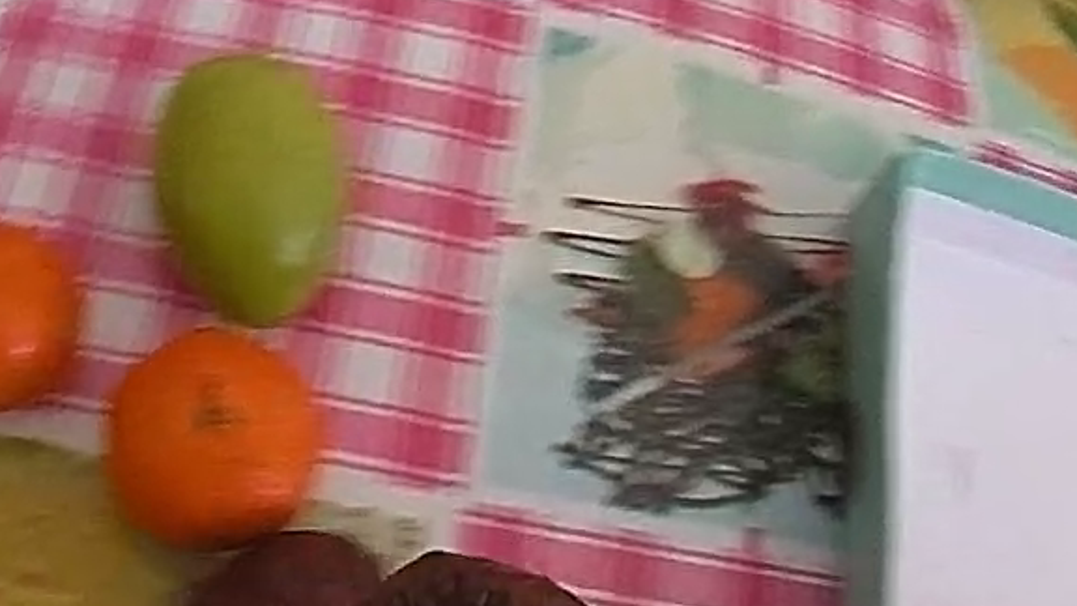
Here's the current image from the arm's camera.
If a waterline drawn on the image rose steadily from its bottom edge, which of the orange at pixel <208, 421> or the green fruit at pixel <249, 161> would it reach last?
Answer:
The green fruit
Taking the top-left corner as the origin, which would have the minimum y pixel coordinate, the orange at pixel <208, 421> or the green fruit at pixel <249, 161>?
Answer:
The green fruit
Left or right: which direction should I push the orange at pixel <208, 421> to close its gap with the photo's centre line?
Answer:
Right
